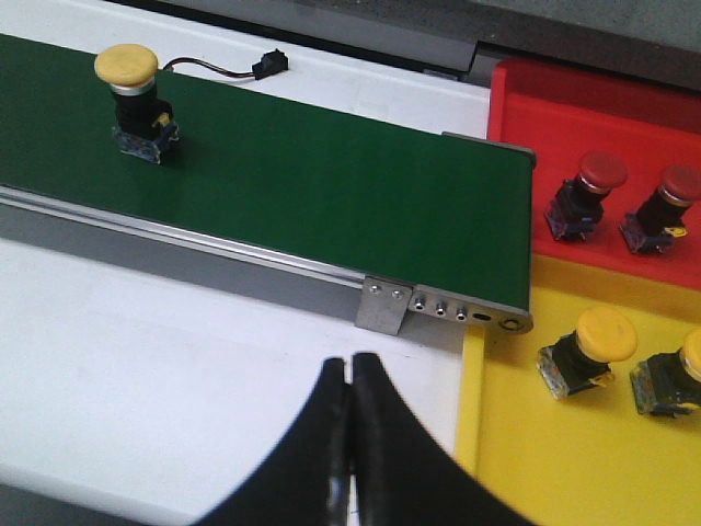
TCP correction for the yellow tray @ (575, 460) (centimetres):
right by 14.8 / down by 18.8
the red button @ (680, 178) distance to camera (centimetres):
41.9
distance, fingertips to the yellow button @ (607, 336) (centimetres):
27.0
distance camera to the yellow tray @ (575, 460) (centimetres):
36.3
L/R of the red button @ (680, 178) w.r.t. gripper:
right
